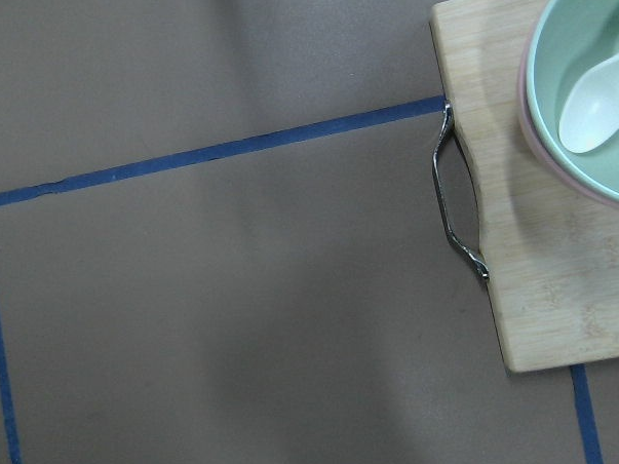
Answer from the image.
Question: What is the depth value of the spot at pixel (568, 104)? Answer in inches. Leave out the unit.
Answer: 10.3

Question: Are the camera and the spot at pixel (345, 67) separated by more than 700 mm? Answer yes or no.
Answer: No.

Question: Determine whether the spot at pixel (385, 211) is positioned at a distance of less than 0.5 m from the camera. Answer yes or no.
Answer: Yes.

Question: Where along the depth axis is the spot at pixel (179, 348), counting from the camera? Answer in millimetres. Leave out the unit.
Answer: 340

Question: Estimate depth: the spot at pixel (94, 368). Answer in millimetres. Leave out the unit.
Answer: 349

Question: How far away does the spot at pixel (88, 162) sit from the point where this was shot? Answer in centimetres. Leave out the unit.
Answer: 35.0

